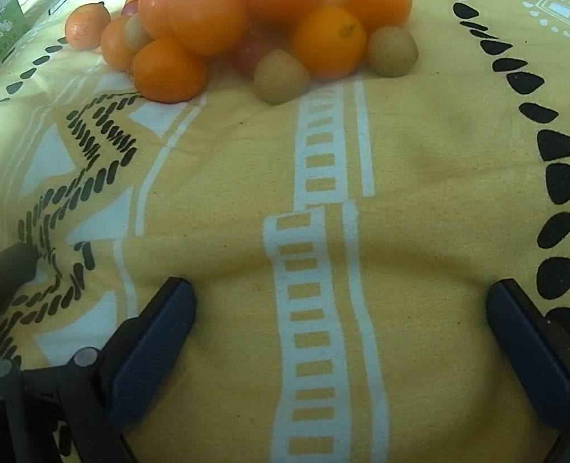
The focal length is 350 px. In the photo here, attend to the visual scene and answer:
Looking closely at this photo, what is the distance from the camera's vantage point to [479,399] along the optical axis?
0.242 feet

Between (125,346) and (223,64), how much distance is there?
0.15 metres

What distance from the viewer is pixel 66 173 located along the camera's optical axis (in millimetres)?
137

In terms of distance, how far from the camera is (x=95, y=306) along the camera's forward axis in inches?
4.24

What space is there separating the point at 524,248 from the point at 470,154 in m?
0.04

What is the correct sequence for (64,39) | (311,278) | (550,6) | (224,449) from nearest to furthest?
1. (224,449)
2. (311,278)
3. (550,6)
4. (64,39)

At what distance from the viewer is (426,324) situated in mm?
88

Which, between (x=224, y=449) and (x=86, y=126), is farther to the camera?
(x=86, y=126)

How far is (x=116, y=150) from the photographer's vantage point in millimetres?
136

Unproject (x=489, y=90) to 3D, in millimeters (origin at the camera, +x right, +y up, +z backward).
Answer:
(82, 56, -113)

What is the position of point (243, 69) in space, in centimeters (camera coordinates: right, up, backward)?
(-2.2, 7.9, -15.8)

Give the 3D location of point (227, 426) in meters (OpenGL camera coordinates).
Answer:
(-0.017, -0.052, -0.080)

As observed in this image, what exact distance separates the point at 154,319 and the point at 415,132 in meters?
0.10

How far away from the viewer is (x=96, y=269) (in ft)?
0.37

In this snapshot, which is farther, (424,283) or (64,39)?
(64,39)

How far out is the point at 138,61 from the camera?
0.490 ft

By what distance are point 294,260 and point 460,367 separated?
5.6 centimetres

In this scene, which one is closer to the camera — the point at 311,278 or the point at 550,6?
the point at 311,278

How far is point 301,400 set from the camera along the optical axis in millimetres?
81

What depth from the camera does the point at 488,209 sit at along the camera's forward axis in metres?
0.09

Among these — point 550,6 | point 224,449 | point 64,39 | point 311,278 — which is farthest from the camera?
point 64,39

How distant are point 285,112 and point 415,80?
0.187ft

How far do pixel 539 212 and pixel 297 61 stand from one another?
0.377 ft
